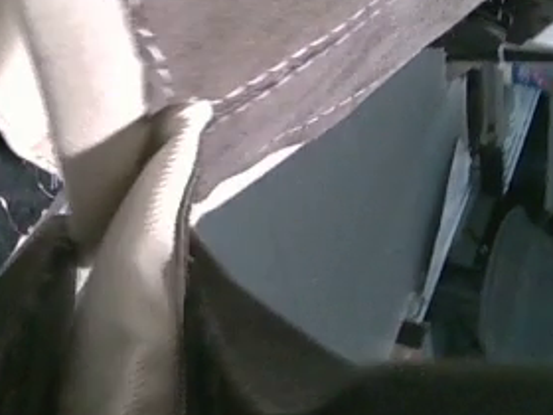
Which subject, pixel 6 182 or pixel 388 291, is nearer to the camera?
pixel 6 182

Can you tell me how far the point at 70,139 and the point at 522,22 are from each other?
350 millimetres

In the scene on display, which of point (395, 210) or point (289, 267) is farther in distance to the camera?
point (395, 210)

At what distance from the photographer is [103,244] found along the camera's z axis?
12.1cm

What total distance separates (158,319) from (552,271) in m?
2.20

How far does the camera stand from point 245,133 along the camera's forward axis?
0.520 ft

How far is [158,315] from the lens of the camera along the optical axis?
11.1cm

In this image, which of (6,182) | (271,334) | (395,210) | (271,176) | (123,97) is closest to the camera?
(271,334)

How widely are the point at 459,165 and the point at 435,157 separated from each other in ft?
0.36

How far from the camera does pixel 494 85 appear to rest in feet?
3.21

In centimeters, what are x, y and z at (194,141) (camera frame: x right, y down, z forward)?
(-1.4, -1.1, 13.2)

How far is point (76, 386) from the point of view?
108mm

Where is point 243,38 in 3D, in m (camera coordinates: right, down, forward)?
(-0.005, -0.028, 0.129)

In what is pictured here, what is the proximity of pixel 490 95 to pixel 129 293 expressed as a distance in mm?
937

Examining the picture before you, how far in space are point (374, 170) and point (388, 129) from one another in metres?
0.04

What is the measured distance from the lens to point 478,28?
42.1 centimetres

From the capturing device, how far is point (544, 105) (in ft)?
4.49

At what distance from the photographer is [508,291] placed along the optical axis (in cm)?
208.0

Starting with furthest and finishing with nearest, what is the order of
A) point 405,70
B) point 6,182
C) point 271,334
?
point 405,70, point 6,182, point 271,334

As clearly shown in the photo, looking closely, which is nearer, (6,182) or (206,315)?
(206,315)

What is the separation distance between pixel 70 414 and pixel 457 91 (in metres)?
0.82

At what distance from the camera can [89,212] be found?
131 mm

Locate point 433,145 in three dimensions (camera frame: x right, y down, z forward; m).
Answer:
(0.158, -0.066, 0.845)
